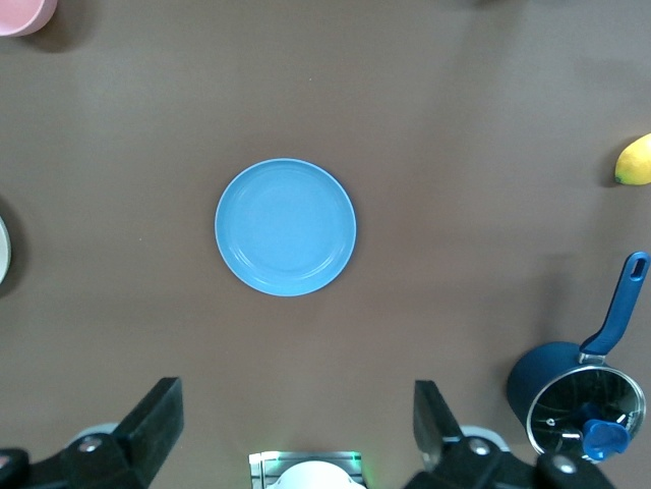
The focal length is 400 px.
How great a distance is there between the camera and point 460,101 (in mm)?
535

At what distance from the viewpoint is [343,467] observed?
0.686 meters

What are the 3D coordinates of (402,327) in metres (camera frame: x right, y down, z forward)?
(0.117, 0.128, 0.620)

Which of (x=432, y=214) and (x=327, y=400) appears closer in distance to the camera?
(x=432, y=214)

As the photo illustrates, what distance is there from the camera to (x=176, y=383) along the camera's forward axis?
5.71 inches

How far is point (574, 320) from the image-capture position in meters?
0.621

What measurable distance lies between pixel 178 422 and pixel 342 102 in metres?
0.474

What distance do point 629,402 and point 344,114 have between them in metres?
0.583

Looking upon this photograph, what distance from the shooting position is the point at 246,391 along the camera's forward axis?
2.121 feet

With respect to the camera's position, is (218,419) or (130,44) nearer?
(130,44)

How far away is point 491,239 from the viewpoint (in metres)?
0.585

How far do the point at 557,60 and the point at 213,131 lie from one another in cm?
47.6

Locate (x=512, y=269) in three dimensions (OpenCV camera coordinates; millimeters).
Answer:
(281, 36, 598)

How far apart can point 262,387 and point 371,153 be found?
1.344 feet

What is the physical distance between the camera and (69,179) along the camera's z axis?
55.7 centimetres

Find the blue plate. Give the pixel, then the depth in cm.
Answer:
(286,228), 57.0 cm

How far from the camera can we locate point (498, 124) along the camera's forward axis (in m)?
0.543

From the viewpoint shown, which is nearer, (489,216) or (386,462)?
(489,216)
